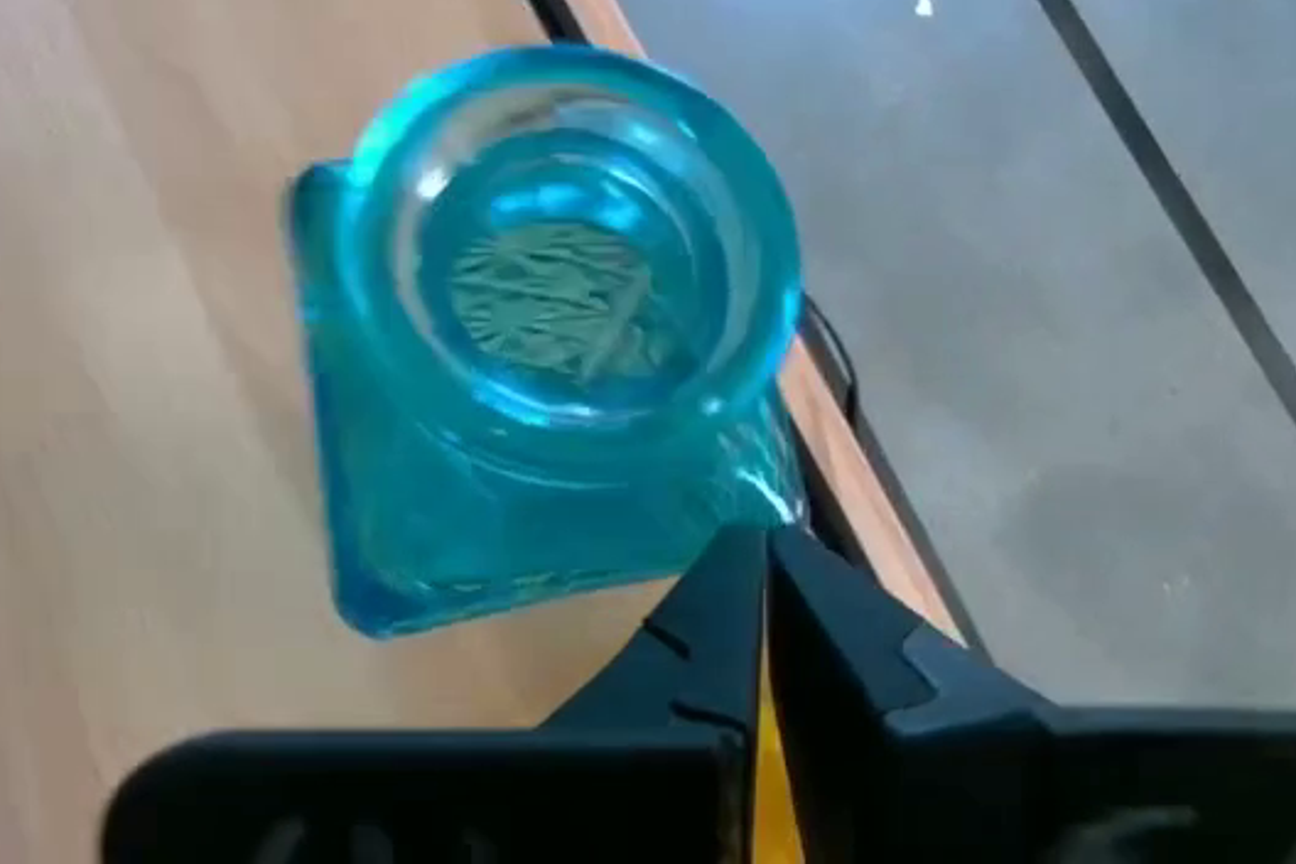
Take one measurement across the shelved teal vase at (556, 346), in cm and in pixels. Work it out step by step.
Physical size ≈ 7.7 cm
Opposite edges: (519, 50), (586, 586)
Size in the image = √((586 - 519)² + (586 - 50)²) = 540 px
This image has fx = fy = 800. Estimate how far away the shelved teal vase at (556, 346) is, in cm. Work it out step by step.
Depth = focal length × physical size / size in the image = 800 × 7.7 / 540 = 11.4 cm
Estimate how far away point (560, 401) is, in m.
0.11
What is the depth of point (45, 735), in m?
0.16
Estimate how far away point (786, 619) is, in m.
0.08
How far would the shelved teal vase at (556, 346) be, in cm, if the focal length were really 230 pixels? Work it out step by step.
Depth = focal length × physical size / size in the image = 230 × 7.7 / 540 = 3.3 cm
